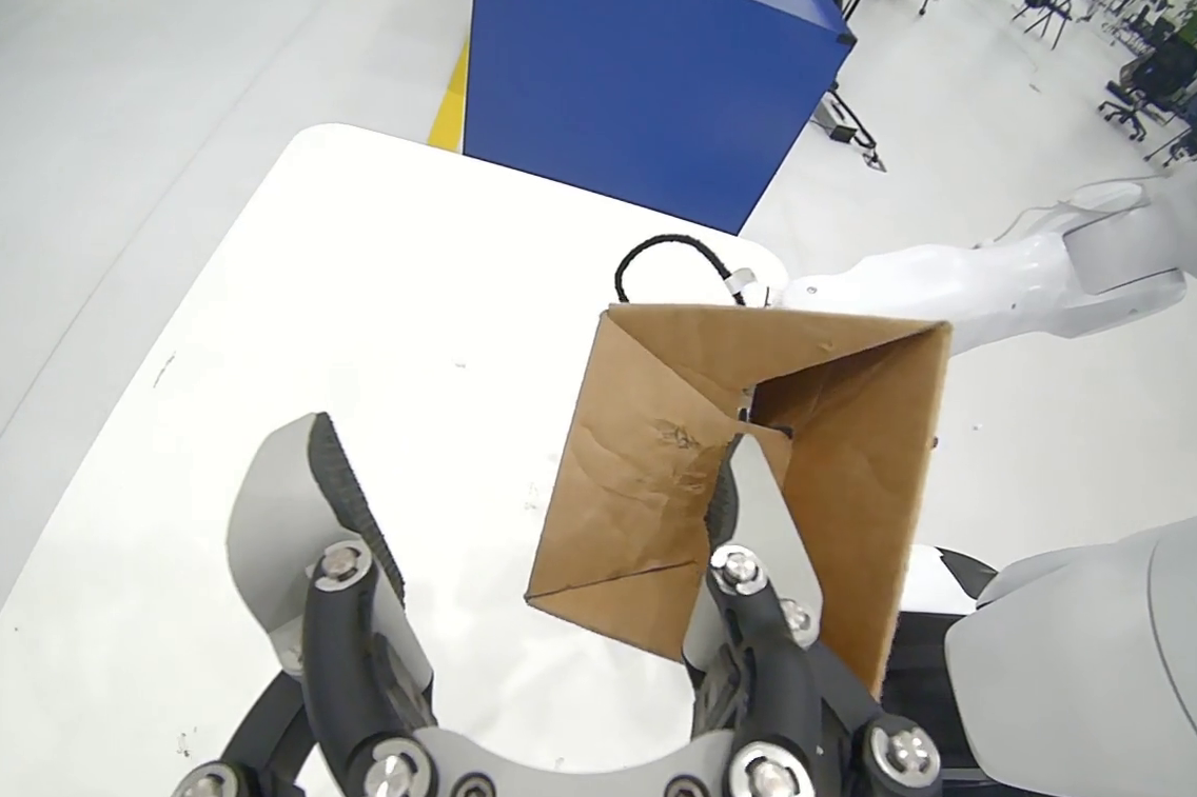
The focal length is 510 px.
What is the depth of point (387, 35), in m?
1.898
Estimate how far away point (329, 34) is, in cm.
180.6
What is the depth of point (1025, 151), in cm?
317.0
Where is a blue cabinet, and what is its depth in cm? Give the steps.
Position in the image: (639, 60)
Edge pixels: (473, 7), (811, 110)
Size in pixels = sqrt((811 - 473)^2 + (110 - 7)^2) = 353 px
Physical size ≈ 61.3 cm
Distance = focal length * physical size / size in pixels = 510 * 61.3 / 353 = 88.6 cm
